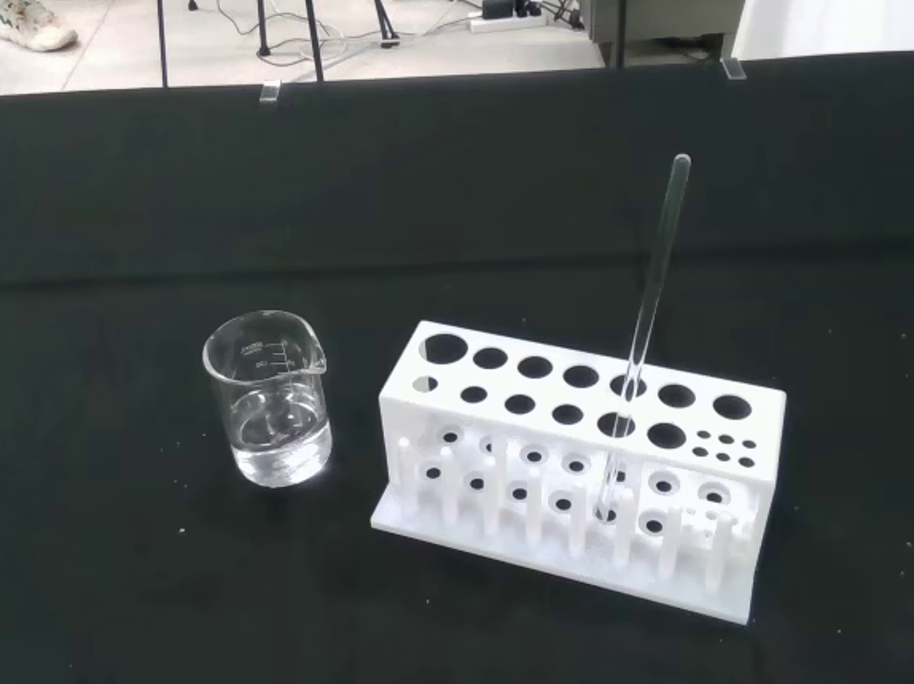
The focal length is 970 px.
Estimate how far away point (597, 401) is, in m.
0.561
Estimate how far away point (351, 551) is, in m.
0.593
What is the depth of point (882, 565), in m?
0.578
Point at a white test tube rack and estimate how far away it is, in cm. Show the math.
Pixel: (499, 449)
Edges: (385, 430), (768, 509)
Span in the image = √((768 − 385)² + (509 − 430)²) = 391 px
Real span ≈ 22.5 cm
Distance = focal length × real span / span in the image = 970 × 22.5 / 391 = 55.8 cm
